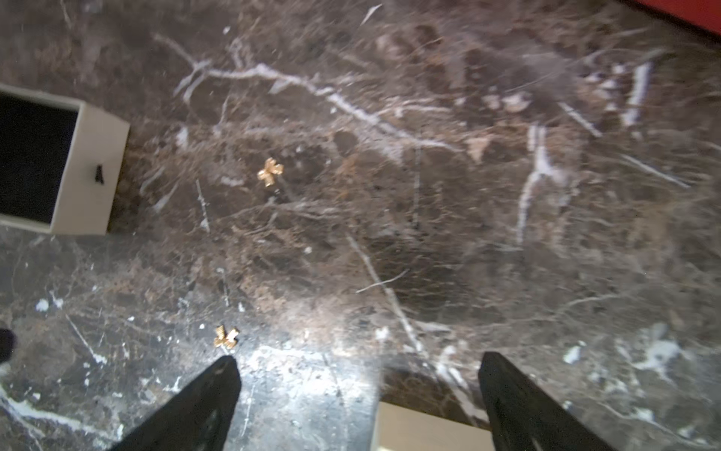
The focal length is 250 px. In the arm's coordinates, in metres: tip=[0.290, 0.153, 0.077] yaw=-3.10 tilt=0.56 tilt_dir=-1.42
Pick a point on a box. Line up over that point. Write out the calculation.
Box: at (61, 138)
Going straight down, the gripper lands at: (368, 320)
Offset right in the picture ≈ -0.185 m
Offset up in the picture ≈ 0.102 m
Picture right, in the arm's axes = (cos(yaw), sin(yaw)) = (cos(-3.10), sin(-3.10)) = (-0.999, -0.042)
Picture up, in the arm's axes = (-sin(yaw), cos(yaw)) = (0.042, -0.999)
Move = offset right × picture right + offset up × picture up = -0.185 × (-0.999, -0.042) + 0.102 × (0.042, -0.999) = (0.189, -0.094) m
Goal = tip + move = (0.290, 0.153) + (0.189, -0.094) = (0.479, 0.059) m
Distance to move = √(0.189² + (-0.094)²) = 0.211 m
Lined up already (within 0.02 m)? 0.211 ≥ 0.02, so no
